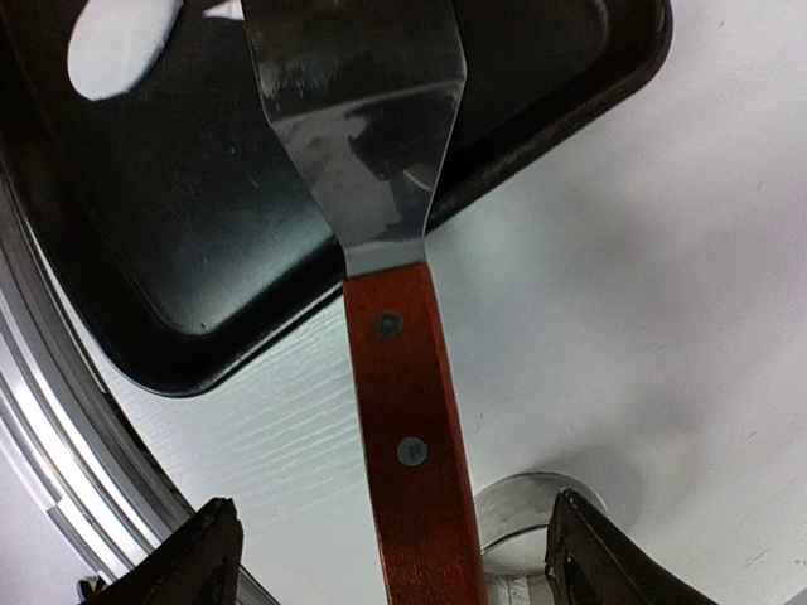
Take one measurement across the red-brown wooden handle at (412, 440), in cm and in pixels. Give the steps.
Actual size ≈ 2.1 cm
Endpoints: (365, 448), (459, 433)
Size in pixels = sqrt((459 - 365)^2 + (448 - 433)^2) = 95 px
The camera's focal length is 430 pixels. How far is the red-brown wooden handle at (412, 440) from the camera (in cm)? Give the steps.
Distance = focal length * actual size / size in pixels = 430 * 2.1 / 95 = 9.5 cm
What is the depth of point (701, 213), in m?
0.130
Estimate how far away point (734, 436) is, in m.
0.146
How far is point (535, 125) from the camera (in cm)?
12.3
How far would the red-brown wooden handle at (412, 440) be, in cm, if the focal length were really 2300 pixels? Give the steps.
Distance = focal length * actual size / size in pixels = 2300 * 2.1 / 95 = 50.8 cm
